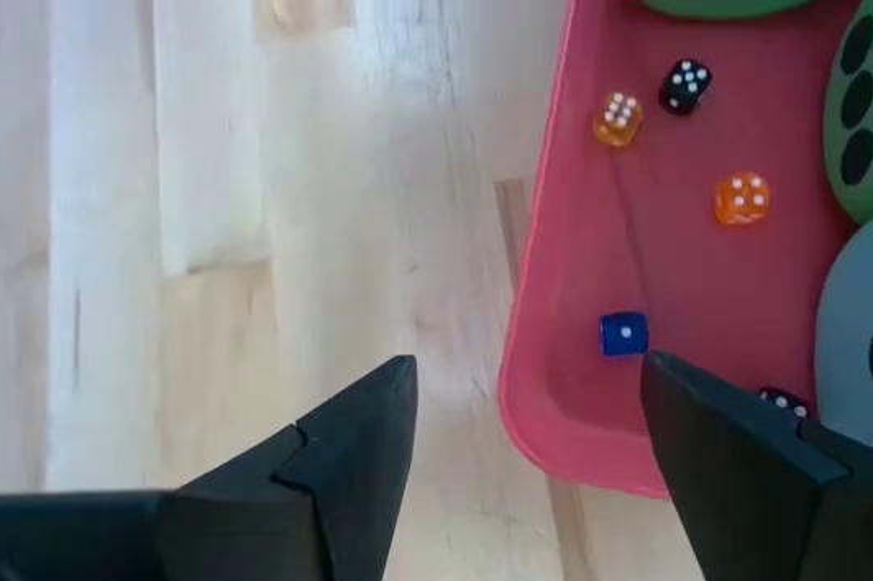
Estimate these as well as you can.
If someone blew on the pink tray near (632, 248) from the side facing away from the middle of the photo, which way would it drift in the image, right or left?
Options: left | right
left

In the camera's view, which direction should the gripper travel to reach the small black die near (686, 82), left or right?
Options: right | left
right

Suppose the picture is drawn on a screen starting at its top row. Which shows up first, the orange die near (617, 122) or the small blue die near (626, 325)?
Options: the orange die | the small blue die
the orange die

